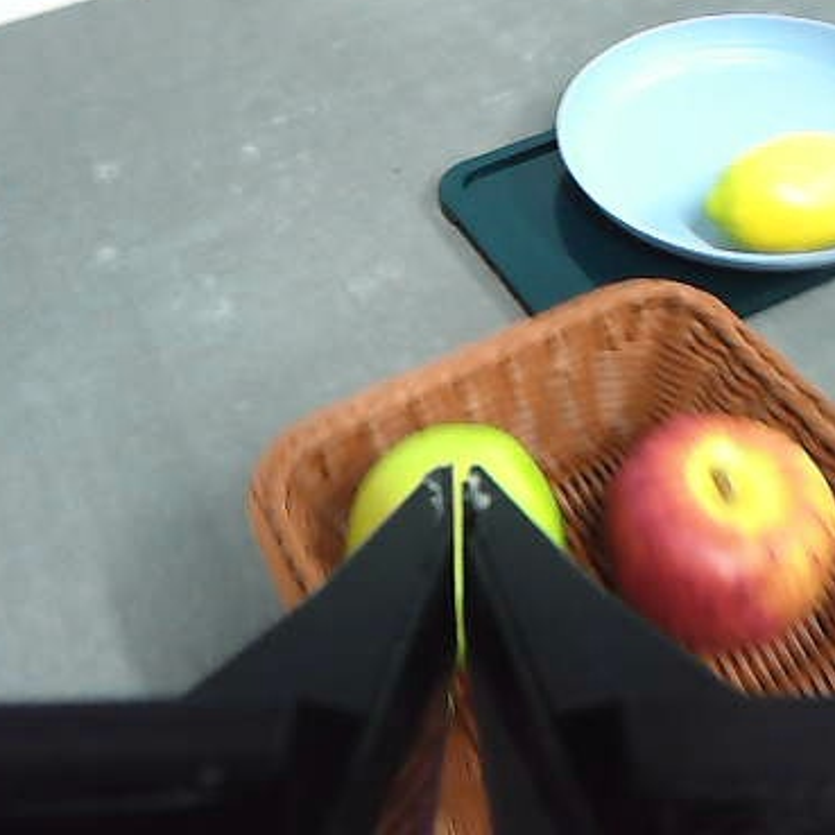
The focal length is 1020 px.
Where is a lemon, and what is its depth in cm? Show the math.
Position in the image: (799, 191)
Opposite edges: (792, 135), (801, 250)
Span in the image = √((801 - 792)² + (250 - 135)²) = 115 px
Actual span ≈ 5.4 cm
Depth = focal length × actual span / span in the image = 1020 × 5.4 / 115 = 47.9 cm
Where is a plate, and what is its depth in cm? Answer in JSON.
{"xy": [675, 100], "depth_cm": 59.9}
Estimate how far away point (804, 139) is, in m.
0.480
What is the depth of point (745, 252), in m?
0.492
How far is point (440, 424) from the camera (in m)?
0.393
